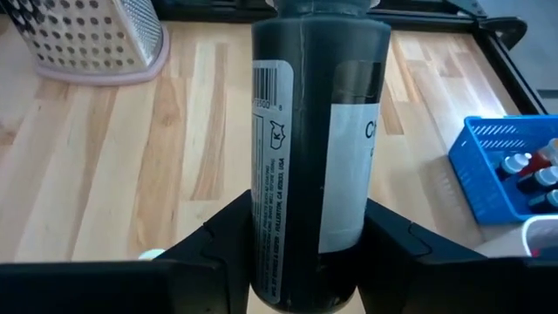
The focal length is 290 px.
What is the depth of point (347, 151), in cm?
6.6
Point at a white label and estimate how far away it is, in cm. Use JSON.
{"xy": [353, 121], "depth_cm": 6.3}
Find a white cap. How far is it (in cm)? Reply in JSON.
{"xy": [516, 161], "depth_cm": 29.8}
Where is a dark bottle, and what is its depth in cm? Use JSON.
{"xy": [320, 46], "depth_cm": 5.7}
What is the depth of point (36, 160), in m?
0.29
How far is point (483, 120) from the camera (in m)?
0.30
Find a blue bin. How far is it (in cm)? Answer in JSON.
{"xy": [493, 139], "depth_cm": 32.4}
